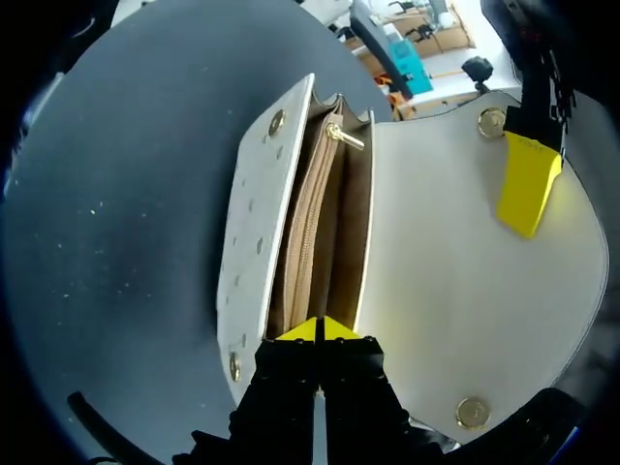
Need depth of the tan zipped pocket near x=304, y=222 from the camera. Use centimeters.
About 9.8 centimeters.
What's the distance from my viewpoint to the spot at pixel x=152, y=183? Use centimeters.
About 12.8 centimeters.
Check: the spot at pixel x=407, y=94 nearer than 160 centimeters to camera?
Yes.
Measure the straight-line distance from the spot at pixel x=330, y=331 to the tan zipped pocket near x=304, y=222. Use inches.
About 2.1 inches.
